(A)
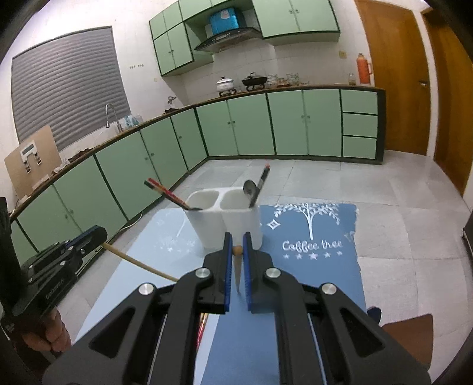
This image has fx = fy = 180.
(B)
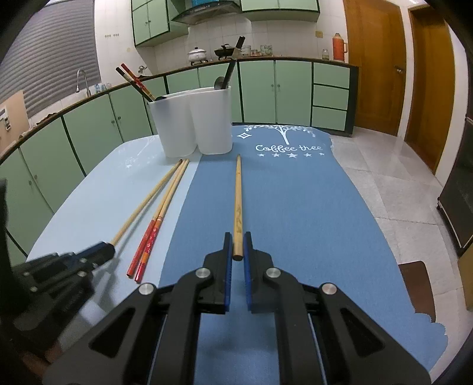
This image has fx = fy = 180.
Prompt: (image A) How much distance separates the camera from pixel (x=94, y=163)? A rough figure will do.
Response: 1109 millimetres or so.

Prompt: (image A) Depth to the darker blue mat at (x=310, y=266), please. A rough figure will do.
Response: Approximately 314 millimetres.

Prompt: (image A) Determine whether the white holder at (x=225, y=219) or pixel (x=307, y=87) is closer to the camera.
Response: the white holder at (x=225, y=219)

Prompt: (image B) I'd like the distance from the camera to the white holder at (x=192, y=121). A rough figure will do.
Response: That's 310 millimetres.

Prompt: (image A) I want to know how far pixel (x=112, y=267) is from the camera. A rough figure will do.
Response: That's 1066 millimetres.

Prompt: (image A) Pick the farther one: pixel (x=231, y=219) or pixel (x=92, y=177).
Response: Pixel (x=92, y=177) is deeper.

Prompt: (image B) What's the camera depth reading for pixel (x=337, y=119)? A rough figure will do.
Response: Estimated at 1533 millimetres.

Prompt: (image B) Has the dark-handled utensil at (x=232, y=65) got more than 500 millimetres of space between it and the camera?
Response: no

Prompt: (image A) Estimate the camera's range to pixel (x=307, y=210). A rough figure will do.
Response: The depth is 450 millimetres.

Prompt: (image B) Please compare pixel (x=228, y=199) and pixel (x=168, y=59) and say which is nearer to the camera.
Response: Pixel (x=228, y=199), it seems.

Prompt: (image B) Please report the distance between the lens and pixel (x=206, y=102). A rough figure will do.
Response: Depth: 272 millimetres.

